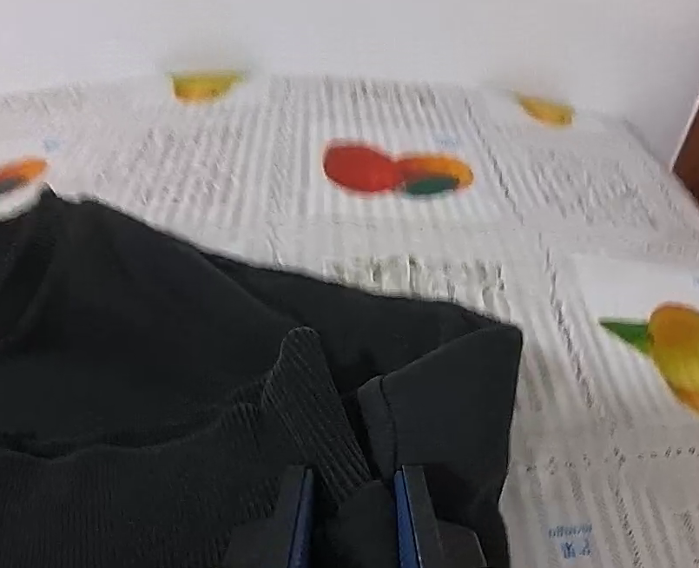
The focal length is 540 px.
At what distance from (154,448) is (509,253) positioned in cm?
17.2

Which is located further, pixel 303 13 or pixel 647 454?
pixel 303 13

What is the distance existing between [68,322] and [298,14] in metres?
0.26

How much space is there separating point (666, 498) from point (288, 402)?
13.6 centimetres

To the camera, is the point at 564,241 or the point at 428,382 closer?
the point at 428,382

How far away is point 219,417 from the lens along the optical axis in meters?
0.14

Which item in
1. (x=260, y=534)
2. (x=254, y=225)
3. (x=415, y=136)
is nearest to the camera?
(x=260, y=534)

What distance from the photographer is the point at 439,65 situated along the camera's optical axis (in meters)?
0.36

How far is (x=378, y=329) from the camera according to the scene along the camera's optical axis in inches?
6.52

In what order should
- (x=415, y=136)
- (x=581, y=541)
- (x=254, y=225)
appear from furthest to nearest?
(x=415, y=136) → (x=254, y=225) → (x=581, y=541)

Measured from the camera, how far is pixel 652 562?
0.448 feet

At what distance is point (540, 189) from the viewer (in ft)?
0.92

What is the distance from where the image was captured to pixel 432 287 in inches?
8.44

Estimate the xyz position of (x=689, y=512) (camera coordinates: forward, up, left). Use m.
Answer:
(0.149, -0.077, -0.121)

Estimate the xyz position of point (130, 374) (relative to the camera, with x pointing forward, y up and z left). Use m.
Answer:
(0.152, -0.026, 0.067)

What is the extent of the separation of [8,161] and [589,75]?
1.352ft

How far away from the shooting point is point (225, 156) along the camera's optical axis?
0.27m

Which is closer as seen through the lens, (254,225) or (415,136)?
(254,225)

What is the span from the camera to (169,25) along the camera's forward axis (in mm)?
322

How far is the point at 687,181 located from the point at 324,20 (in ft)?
1.06

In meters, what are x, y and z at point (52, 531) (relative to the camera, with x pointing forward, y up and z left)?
(0.112, -0.062, 0.077)

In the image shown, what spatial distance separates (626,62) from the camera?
356 millimetres

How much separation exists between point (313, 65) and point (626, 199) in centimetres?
22.3
